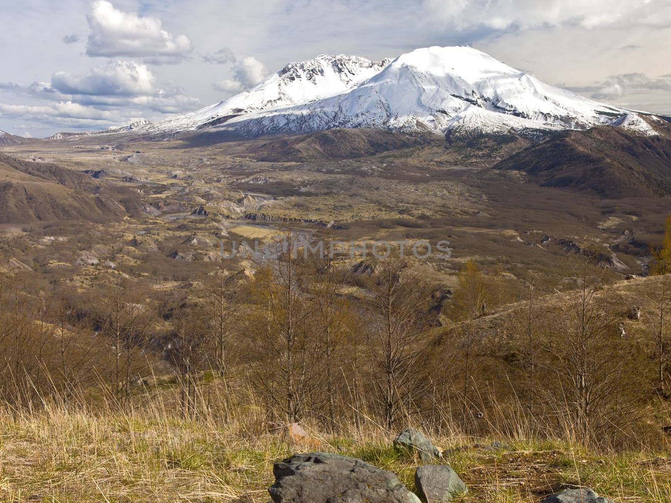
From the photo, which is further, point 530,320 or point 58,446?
point 530,320

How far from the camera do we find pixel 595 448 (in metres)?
6.29

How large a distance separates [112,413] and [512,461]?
6.90 meters

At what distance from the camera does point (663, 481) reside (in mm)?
4201

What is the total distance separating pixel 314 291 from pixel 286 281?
406 centimetres

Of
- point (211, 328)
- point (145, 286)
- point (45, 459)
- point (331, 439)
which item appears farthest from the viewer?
point (145, 286)

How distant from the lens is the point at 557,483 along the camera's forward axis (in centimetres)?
421

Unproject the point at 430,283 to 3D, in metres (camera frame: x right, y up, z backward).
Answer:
(10.36, -3.57, -50.60)

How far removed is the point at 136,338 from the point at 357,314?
20523 millimetres

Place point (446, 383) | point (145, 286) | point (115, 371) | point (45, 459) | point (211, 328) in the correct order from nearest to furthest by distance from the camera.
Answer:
point (45, 459), point (446, 383), point (115, 371), point (211, 328), point (145, 286)

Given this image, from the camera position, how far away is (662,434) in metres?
14.9

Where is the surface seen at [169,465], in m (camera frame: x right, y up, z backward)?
(-1.73, -2.23, -4.83)

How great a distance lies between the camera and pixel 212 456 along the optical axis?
508 cm

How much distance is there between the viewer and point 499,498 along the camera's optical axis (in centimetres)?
366

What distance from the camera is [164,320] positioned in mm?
57332

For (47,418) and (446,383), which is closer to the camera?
(47,418)

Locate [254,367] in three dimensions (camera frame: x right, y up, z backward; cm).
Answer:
(-391, -560, -2233)

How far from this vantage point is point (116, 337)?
85.6 feet

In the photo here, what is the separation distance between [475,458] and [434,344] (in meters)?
23.3

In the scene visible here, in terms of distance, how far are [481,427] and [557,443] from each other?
12386mm

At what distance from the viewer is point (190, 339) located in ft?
109

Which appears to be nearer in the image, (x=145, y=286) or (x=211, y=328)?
(x=211, y=328)

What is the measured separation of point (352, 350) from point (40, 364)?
12.9 metres
